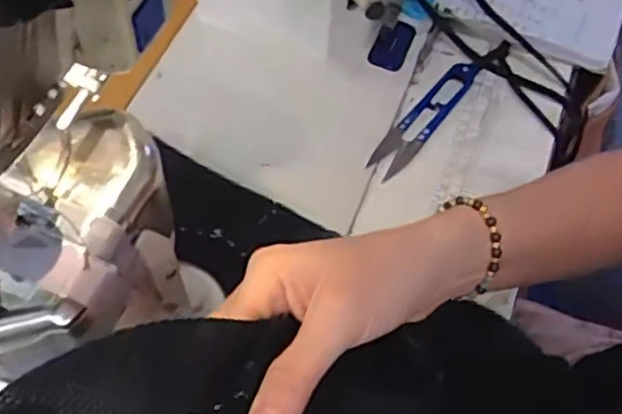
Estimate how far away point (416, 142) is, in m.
0.499
